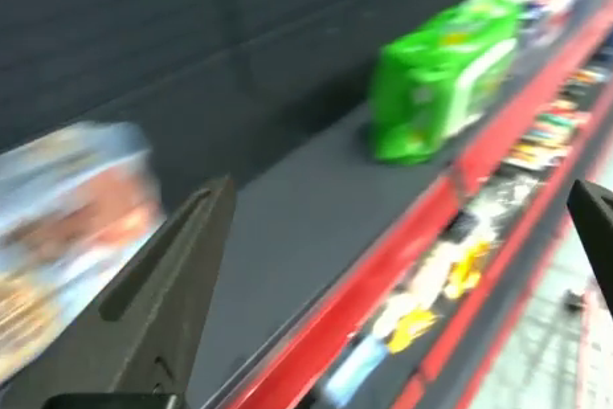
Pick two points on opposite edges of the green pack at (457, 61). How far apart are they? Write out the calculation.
Real size: about 20.2 cm
Edge pixels: (370, 132), (519, 11)
Size in pixels = sqrt((519 - 370)^2 + (132 - 11)^2) = 192 px
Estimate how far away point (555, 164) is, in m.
1.097
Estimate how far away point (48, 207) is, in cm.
27.1
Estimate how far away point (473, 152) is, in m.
0.450
